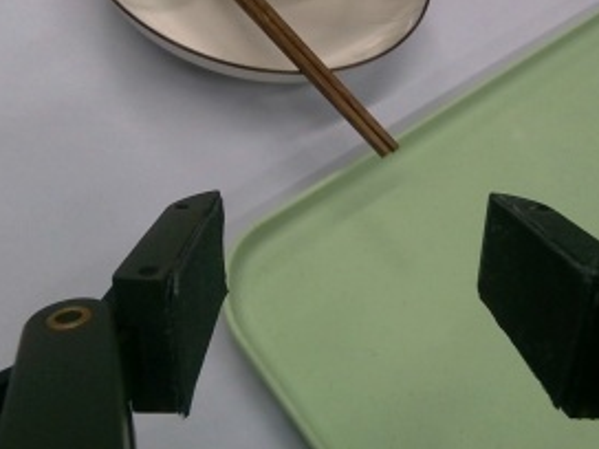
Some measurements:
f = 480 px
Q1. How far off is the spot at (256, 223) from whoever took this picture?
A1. The spot at (256, 223) sits 7.7 inches from the camera.

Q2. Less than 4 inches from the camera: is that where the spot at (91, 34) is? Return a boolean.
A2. false

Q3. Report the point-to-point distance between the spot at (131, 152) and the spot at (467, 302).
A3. As the crow flies, the spot at (131, 152) to the spot at (467, 302) is 6.5 inches.

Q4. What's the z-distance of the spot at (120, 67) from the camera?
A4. The camera depth at the spot at (120, 67) is 9.1 inches.

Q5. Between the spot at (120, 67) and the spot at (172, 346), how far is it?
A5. The segment joining the spot at (172, 346) and the spot at (120, 67) has a length of 7.7 inches.

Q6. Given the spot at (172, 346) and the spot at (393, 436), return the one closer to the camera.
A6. Depth-wise, of the spot at (172, 346) and the spot at (393, 436), the nearer is the spot at (172, 346).

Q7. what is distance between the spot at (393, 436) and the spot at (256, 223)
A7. The distance separating the spot at (393, 436) and the spot at (256, 223) is roughly 3.9 inches.

